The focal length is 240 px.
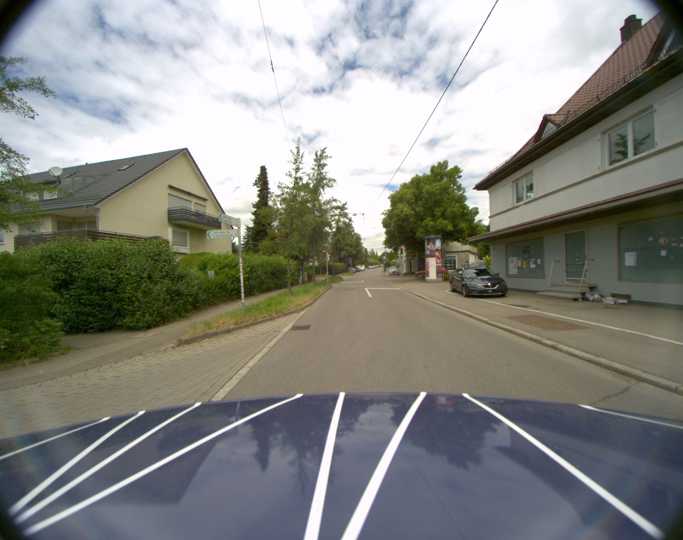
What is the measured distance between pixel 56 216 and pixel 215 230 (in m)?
9.73

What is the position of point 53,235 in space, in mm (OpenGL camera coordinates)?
(-18928, 2411, -15704)

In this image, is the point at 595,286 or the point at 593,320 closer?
the point at 593,320

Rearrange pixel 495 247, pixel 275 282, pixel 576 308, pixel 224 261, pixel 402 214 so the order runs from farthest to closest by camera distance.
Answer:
pixel 402 214
pixel 275 282
pixel 495 247
pixel 224 261
pixel 576 308

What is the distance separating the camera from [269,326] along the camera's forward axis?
7.35 meters

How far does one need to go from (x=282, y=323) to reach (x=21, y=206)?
683cm

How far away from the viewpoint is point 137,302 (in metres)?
7.45

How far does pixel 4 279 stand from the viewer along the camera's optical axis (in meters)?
5.24

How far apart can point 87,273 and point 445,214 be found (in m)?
24.8

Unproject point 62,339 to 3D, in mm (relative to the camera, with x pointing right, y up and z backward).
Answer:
(-6895, -1631, -5894)

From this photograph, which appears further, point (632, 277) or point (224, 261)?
point (224, 261)

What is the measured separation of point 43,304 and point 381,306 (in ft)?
32.6

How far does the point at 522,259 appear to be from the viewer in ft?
40.4

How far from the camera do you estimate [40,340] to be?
5.62 meters

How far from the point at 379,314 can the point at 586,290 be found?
7.49 m

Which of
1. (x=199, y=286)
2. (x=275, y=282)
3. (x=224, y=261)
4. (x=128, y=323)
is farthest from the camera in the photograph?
(x=275, y=282)

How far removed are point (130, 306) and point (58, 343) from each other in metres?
1.91

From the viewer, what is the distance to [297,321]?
7916 mm

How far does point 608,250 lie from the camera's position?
319 inches

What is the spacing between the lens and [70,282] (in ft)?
26.6

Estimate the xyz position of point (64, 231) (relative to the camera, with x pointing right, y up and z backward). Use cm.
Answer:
(-1892, 277, -1630)

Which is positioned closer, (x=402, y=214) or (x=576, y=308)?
(x=576, y=308)

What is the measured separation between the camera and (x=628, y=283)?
25.0 feet
